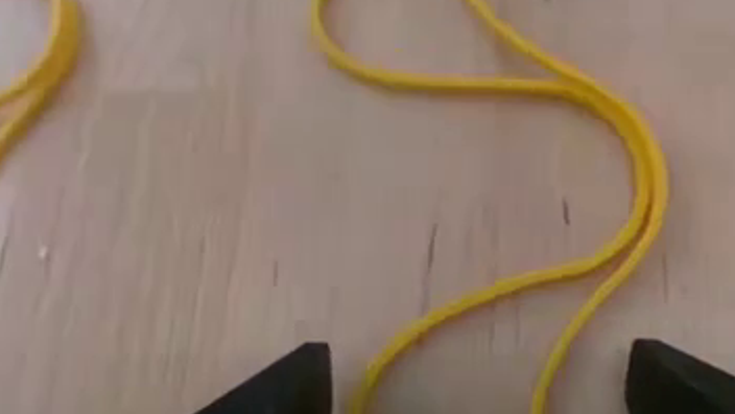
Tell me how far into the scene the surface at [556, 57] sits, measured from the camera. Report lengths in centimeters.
Around 12.1 cm
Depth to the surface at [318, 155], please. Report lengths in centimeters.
Around 12.4 cm
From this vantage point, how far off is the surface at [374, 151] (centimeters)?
Around 12.2 cm
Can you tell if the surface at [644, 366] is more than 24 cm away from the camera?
Nope
